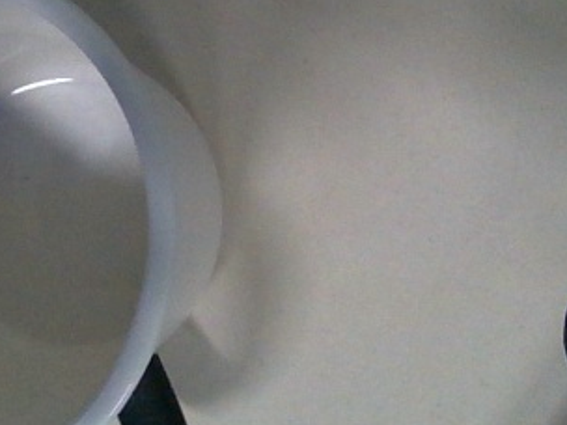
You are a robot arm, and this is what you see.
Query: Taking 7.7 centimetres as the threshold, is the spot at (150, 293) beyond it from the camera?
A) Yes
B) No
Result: A
